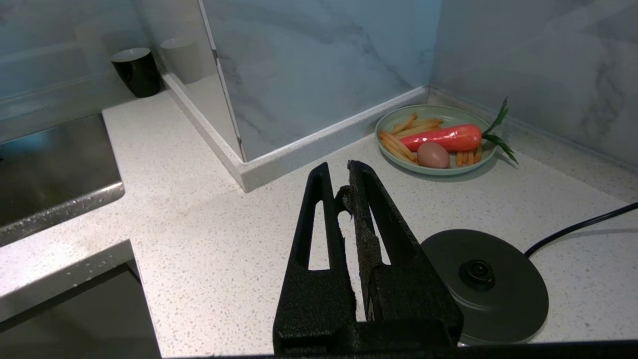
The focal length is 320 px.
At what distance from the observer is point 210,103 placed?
52.0 cm

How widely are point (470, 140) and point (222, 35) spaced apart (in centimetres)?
38.9

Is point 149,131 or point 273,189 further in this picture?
point 149,131

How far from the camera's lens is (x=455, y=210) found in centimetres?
45.0

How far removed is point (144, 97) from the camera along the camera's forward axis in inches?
31.58

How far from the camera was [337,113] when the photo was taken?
0.552 m

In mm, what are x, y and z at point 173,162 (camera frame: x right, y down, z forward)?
(-267, -33, 591)

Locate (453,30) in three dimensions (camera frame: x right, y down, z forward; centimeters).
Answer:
(23.8, -26.6, 56.6)

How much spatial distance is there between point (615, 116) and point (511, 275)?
27.7 cm

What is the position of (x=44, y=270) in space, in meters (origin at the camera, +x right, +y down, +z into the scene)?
(-0.366, 0.120, 0.428)

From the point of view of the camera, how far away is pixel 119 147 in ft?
2.112

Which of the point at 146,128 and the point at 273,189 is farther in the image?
the point at 146,128

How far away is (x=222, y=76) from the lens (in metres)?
0.410

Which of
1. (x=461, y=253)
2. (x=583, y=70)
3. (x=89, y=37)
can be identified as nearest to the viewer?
(x=461, y=253)

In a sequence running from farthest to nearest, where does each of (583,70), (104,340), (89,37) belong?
(89,37), (104,340), (583,70)

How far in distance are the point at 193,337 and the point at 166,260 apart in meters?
0.122

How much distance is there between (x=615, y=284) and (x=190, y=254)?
1.672 ft

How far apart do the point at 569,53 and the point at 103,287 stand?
762mm

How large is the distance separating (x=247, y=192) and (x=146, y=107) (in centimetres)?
43.7

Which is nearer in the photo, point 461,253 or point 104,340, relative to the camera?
point 461,253

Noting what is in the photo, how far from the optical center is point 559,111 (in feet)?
1.575

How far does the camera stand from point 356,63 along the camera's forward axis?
1.705ft

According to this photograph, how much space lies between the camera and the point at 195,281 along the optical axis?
400 millimetres
